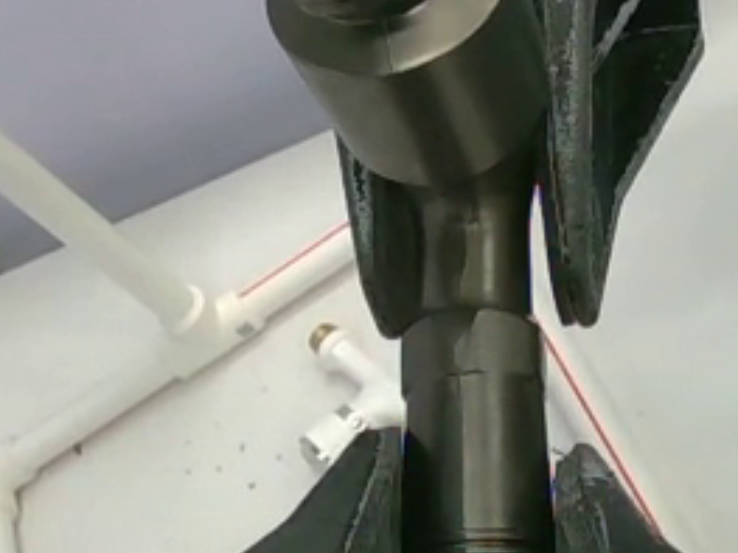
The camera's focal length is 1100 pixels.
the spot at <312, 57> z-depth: 0.123 metres
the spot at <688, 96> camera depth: 0.660 metres
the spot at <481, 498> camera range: 0.132 metres
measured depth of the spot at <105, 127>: 0.876 metres
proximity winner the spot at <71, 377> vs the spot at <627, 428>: The spot at <627, 428>
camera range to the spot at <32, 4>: 0.785 metres
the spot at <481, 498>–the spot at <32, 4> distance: 0.728 metres
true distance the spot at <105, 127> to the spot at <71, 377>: 0.201 metres
